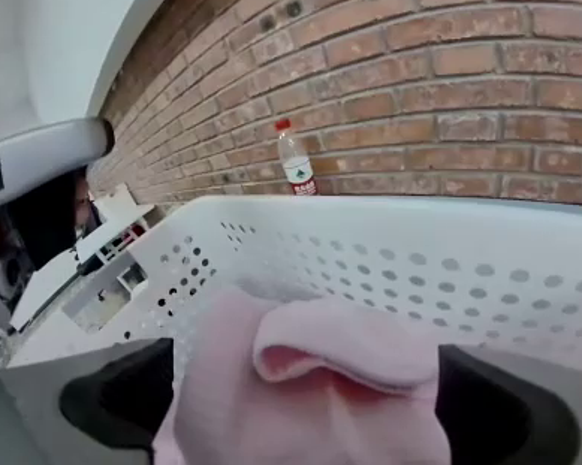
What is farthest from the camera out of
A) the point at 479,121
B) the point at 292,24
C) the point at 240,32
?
the point at 240,32

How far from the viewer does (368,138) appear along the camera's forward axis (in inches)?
17.70

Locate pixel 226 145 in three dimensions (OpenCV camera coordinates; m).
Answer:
(-0.211, -0.284, 0.702)

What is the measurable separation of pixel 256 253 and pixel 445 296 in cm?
15.5

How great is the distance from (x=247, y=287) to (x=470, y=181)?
45.8 centimetres

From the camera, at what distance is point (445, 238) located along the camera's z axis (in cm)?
8.6

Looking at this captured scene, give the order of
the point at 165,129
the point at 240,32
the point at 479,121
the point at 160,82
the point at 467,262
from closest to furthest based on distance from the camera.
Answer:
the point at 467,262 < the point at 479,121 < the point at 240,32 < the point at 160,82 < the point at 165,129

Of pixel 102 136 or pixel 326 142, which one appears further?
pixel 326 142

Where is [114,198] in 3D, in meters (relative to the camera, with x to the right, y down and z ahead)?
(-1.377, -0.271, 1.511)

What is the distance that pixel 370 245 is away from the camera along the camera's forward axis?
0.115 meters

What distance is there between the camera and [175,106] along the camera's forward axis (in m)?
0.715

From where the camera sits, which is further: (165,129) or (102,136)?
(165,129)

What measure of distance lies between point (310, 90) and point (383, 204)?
45.9cm

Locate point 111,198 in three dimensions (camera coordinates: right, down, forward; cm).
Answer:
(-139.5, -27.0, 149.7)

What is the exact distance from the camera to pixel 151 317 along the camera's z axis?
0.196 meters

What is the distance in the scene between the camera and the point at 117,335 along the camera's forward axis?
16.6 cm

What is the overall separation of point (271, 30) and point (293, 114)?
0.197 m

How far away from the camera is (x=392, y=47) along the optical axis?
1.023ft

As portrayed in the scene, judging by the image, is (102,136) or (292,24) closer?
(102,136)

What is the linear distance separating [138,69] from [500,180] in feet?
3.917

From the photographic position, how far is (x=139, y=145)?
3.482ft

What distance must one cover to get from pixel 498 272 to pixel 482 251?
0.013m

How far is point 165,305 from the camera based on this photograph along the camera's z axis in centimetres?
20.8
